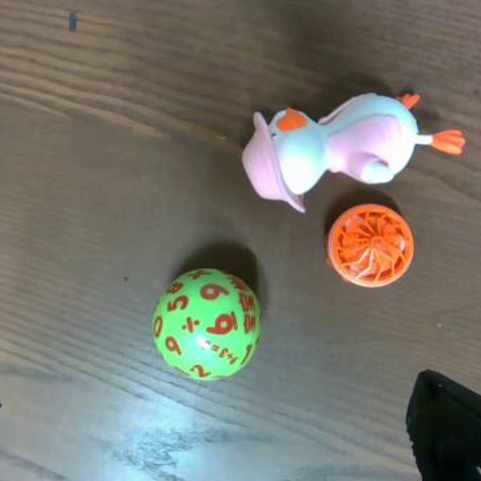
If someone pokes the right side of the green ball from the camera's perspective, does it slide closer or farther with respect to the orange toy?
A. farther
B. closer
A
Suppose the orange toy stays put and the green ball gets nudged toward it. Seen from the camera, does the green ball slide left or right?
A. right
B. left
A
